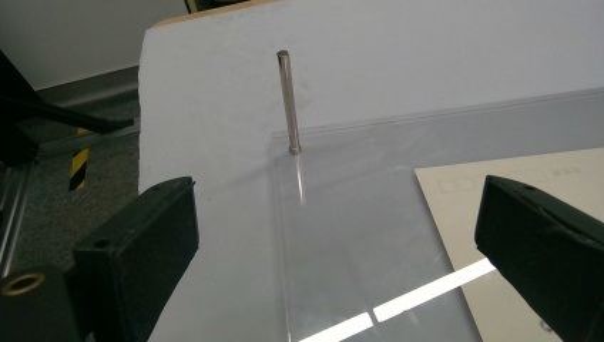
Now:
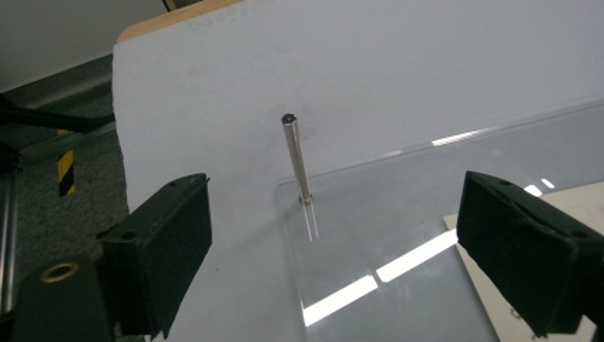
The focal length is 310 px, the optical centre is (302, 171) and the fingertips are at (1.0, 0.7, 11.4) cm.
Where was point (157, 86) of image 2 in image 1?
[178, 61]
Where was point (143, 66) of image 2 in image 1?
[168, 46]
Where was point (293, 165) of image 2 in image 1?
[285, 106]
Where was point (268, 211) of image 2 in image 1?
[261, 159]
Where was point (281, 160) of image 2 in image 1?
[278, 120]
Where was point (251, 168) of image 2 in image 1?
[251, 125]
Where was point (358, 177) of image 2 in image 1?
[345, 137]
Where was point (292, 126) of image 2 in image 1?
[284, 58]
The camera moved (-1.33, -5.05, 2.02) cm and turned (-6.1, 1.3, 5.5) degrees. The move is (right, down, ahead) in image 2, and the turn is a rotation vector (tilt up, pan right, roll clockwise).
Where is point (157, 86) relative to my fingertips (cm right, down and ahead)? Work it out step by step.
Same point in image 1: (178, 61)
Lens distortion: small
Corrected for the turn = (178, 61) rotated by (6.1, -1.3, -5.5) degrees = (152, 35)
Disparity in y = 35 - 86 = -51 px
Pixels from centre = 35 - 171 = -136 px
Depth = (focal length * move down - pixels from centre * move ahead) / disparity = (310 * (-5.05) - (-136) * 2.02) / (-51) = (-1565.5 - (-274.72)) / (-51) = -1290.78 / (-51) = 25.3 cm
Right of the camera = (x - centre x) * depth / focal length = (157 - 302) * 25.3 / 310 = -11.8 cm
Down from the camera = (y - centre y) * depth / focal length = (86 - 171) * 25.3 / 310 = -6.9 cm
From the fingertips = (right, down, depth) - fingertips = (-11.8, -6.9, 25.3) - (1.0, 0.7, 11.4) = (-12.8, -7.6, 13.9) cm
Would the fingertips close on that exact spot? no
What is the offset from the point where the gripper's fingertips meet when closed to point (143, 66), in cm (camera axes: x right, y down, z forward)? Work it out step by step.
Same point in image 1: (168, 46)
Lens distortion: small
Corrected for the turn = (168, 46) rotated by (6.1, -1.3, -5.5) degrees = (139, 19)
Disparity in y = 19 - 66 = -47 px
Pixels from centre = 19 - 171 = -152 px
Depth = (focal length * move down - pixels from centre * move ahead) / disparity = (310 * (-5.05) - (-152) * 2.02) / (-47) = (-1565.5 - (-307.04)) / (-47) = -1258.46 / (-47) = 26.8 cm
Right of the camera ≈ -13.9 cm
Down from the camera ≈ -9.2 cm
From the fingertips = (right, down, depth) - fingertips = (-13.9, -9.2, 26.8) - (1.0, 0.7, 11.4) = (-14.9, -9.9, 15.4) cm
Would the fingertips close on that exact spot? no
